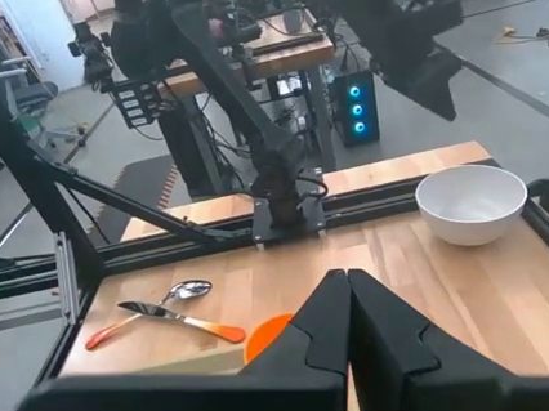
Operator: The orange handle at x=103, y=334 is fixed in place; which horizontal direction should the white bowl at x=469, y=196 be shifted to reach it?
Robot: left
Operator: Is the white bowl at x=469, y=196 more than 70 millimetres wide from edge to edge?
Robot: yes
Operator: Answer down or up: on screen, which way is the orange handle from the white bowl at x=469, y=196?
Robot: down
